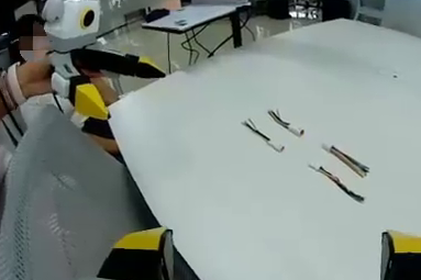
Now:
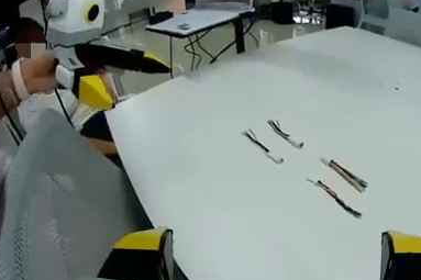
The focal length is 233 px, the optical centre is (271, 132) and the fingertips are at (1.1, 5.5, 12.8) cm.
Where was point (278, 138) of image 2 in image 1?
[278, 127]
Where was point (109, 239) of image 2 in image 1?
[112, 234]
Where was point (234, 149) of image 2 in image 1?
[234, 140]
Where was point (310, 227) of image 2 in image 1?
[313, 213]
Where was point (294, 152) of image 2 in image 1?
[294, 139]
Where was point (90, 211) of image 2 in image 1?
[92, 205]
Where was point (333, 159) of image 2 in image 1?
[334, 145]
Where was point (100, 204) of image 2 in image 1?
[101, 199]
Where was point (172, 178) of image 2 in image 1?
[170, 173]
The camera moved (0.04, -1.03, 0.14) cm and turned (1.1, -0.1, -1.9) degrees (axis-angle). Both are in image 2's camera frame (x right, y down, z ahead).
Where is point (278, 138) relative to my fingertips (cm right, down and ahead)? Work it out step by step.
Match in image 1: (278, 127)
Lens distortion: small
Corrected for the turn = (278, 127) rotated by (-1.1, 0.1, 1.9) degrees = (278, 132)
Parallax in y = 132 − 138 = -6 px, too small to triangulate
Depth by eye ≈ 38.7 cm
Right of the camera = (x − centre x) × depth / focal length = (278 − 271) × 38.7 / 233 = 1.2 cm
Down from the camera = (y − centre y) × depth / focal length = (138 − 132) × 38.7 / 233 = 1.0 cm
Offset = (right, down, depth) − fingertips = (1.2, 1.0, 38.7) − (1.1, 5.5, 12.8) = (0.1, -4.5, 25.9) cm
Is that point where the fingertips would close? no
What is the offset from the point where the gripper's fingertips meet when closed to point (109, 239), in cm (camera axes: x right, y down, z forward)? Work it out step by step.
Match in image 1: (112, 234)
Lens distortion: too large to triangulate
Depth by eye ≈ 19.5 cm
Right of the camera ≈ -18.4 cm
Down from the camera ≈ 12.2 cm
Offset = (right, down, depth) − fingertips = (-18.4, 12.2, 19.5) − (1.1, 5.5, 12.8) = (-19.5, 6.7, 6.7) cm
Is that point where the fingertips would close? no
